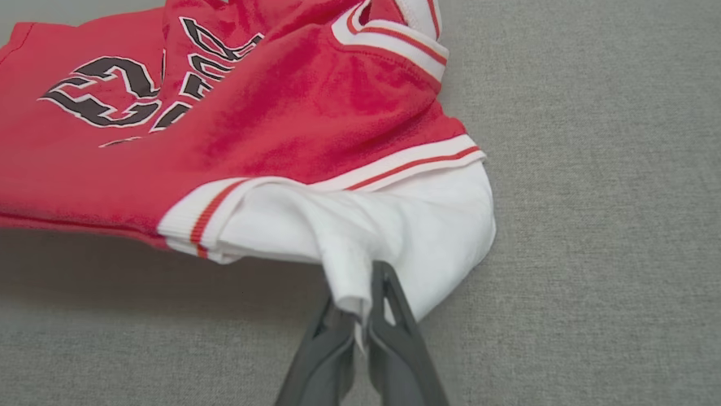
Point x=301, y=67 has a depth from the camera of 222 millimetres.
As the crow flies, point x=206, y=56 to point x=337, y=150 is 142 millimetres.
The camera sees point x=206, y=56 at a depth of 275 millimetres.
